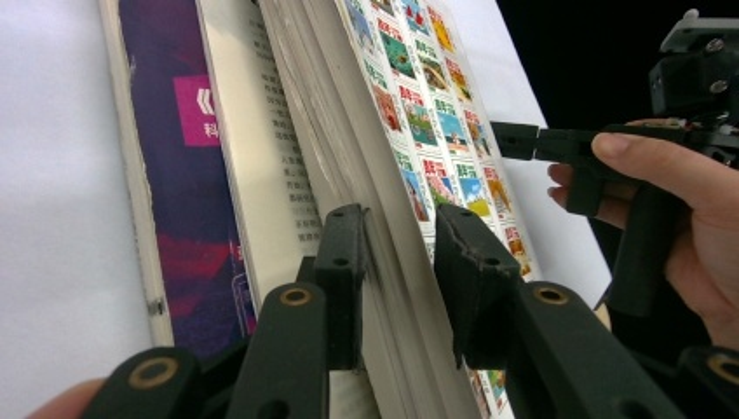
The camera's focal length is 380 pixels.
**How far off is pixel (x=189, y=290) from whoever took this picture?**
10.6 cm

**I need to know if pixel (x=281, y=377) is closer than 6.9 cm to the camera.**
Yes

**Any idea how far pixel (x=152, y=175) is from pixel (x=189, y=290)?**
3.5 cm

**From where this photo was taken, how far away is pixel (x=152, y=175)?**
10.8 cm

**what depth is pixel (x=436, y=334) at**
9.3 cm

**quick check: pixel (x=183, y=327) or pixel (x=284, y=168) closer to cam?**
Pixel (x=183, y=327)

